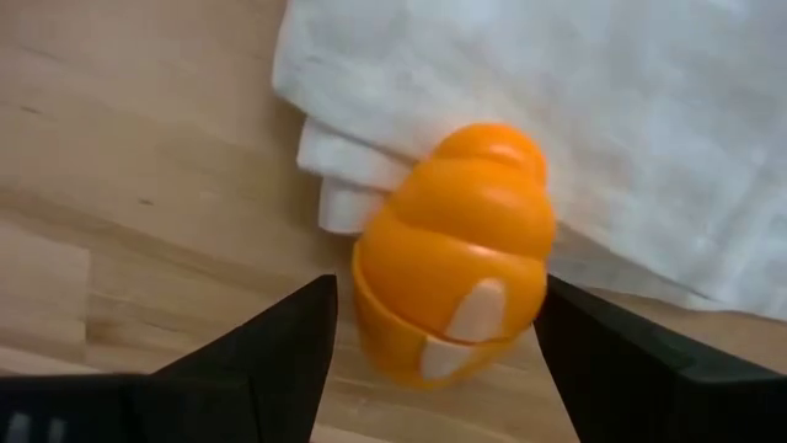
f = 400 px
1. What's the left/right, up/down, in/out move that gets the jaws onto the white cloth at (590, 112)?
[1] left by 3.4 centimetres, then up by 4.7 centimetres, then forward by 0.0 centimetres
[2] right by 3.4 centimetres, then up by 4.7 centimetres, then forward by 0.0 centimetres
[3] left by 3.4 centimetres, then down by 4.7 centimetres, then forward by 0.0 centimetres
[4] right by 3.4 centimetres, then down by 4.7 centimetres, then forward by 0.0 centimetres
2
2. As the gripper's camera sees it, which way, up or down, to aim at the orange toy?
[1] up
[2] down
1
